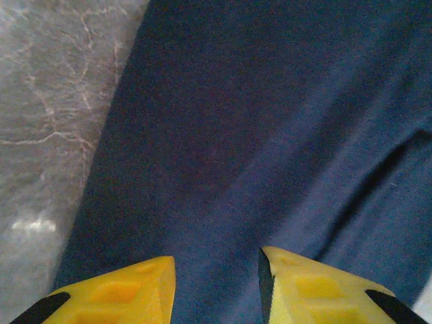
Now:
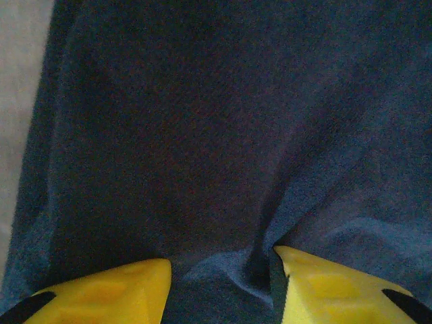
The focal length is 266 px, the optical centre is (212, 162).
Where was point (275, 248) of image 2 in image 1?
on the gripper
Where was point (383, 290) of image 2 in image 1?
on the gripper
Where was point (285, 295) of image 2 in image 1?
on the gripper
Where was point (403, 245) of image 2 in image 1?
hidden
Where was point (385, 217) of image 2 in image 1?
hidden
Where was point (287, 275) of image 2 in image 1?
on the gripper
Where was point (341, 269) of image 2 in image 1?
on the gripper
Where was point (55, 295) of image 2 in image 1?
on the gripper
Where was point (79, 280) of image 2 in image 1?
on the gripper
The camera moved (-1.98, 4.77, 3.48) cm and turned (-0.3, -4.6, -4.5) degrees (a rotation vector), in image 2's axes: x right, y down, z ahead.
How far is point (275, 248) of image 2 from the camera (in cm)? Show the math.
Same point in image 1: it moves with the camera, so can't triangulate
Estimated depth ≈ 8.8 cm
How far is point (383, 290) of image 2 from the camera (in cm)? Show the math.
Same point in image 1: it moves with the camera, so can't triangulate
Estimated depth ≈ 6.2 cm
